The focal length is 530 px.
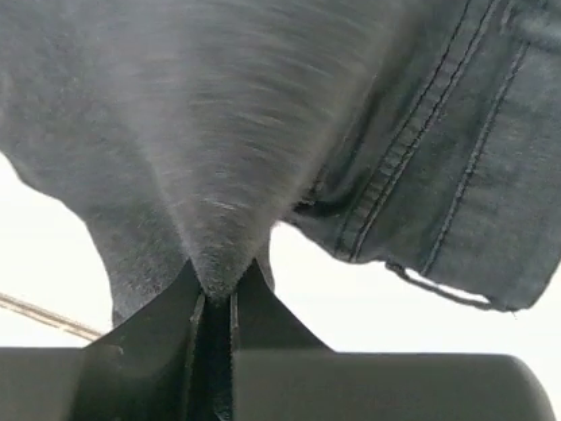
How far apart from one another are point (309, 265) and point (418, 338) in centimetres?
7.9

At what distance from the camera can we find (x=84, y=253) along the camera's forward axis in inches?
14.83

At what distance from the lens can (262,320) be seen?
0.091m

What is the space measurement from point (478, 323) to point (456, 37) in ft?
0.548

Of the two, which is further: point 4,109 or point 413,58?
point 4,109

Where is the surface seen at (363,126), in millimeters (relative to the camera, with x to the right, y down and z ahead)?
(36, -38, 236)

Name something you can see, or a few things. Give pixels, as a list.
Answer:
- dark fabric (223, 104)

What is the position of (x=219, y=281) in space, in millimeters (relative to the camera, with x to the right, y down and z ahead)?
(-13, 15, 110)

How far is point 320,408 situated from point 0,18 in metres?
0.318

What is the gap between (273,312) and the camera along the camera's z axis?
9.5 centimetres

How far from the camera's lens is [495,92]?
0.751ft

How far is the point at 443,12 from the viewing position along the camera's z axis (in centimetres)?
21.6

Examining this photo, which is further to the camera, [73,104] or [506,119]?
[73,104]

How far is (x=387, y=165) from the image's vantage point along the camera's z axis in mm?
243

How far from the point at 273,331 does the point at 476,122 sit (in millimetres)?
182

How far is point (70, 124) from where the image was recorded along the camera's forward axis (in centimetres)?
28.0

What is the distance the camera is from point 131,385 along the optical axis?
0.141 feet

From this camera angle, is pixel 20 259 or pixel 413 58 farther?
pixel 20 259
